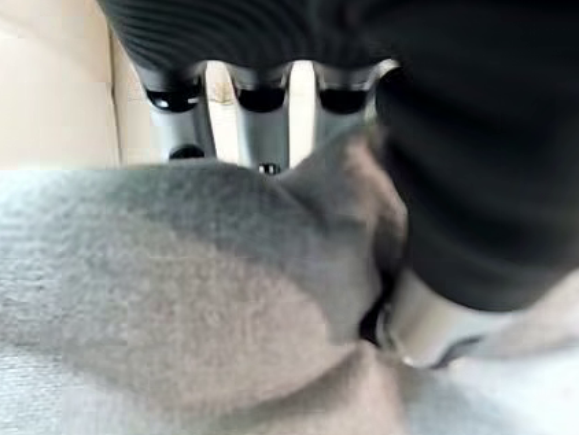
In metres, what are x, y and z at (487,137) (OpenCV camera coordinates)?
(0.029, -0.012, 0.063)

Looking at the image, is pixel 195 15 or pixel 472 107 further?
pixel 195 15

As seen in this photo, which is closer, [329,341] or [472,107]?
[472,107]

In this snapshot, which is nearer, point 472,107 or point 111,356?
point 472,107

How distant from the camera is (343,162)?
0.101m

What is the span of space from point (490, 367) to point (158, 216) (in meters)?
0.090

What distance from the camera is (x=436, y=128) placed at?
66mm

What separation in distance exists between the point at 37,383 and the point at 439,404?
0.088 m

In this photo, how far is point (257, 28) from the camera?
8.6 cm

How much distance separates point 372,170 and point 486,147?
0.037 metres

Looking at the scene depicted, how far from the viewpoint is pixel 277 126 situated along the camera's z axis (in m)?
0.149

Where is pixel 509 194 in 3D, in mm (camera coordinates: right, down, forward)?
(33, -4, 62)

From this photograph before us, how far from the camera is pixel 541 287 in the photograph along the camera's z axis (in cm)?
7.3

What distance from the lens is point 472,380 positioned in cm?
10.4

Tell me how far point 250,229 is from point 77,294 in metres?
0.036

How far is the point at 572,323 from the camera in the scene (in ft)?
0.353

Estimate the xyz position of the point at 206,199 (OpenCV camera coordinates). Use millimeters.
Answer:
(-18, -4, 98)

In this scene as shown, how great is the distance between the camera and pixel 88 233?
0.093 metres

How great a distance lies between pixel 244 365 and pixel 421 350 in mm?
40

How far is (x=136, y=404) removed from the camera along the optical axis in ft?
0.284

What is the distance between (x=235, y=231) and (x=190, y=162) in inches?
0.75
